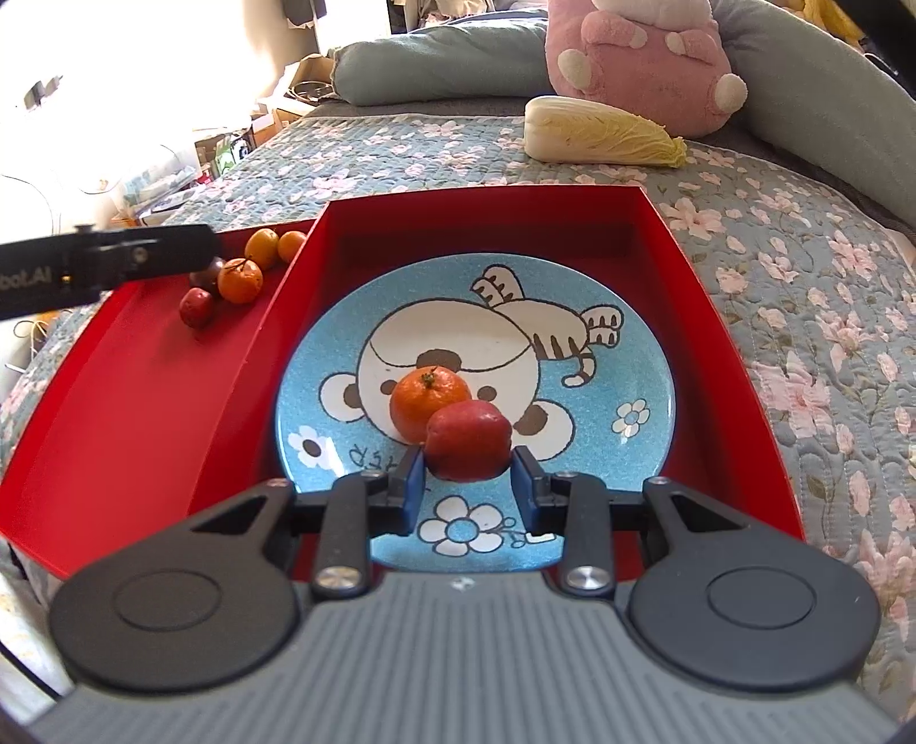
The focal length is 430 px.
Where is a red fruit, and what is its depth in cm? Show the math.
Pixel: (469, 438)
Edge pixels: (467, 400), (467, 482)
Apparent size = 482 - 400 = 82 px
Physical size ~ 2.5 cm
Distance from the camera = focal length * physical size / apparent size = 430 * 2.5 / 82 = 13.1 cm
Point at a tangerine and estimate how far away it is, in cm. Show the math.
Pixel: (424, 391)
Edge pixels: (394, 426), (454, 372)
Apparent size = sqrt((454 - 394)**2 + (426 - 372)**2) = 81 px
Physical size ~ 4.0 cm
Distance from the camera = focal length * physical size / apparent size = 430 * 4.0 / 81 = 21.2 cm
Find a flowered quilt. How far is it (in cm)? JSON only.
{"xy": [812, 290], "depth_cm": 28.3}
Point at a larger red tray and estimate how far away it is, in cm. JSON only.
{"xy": [154, 419], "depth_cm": 23.7}
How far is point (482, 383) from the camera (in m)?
0.24
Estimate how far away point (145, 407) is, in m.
0.24
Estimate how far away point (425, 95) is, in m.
0.69
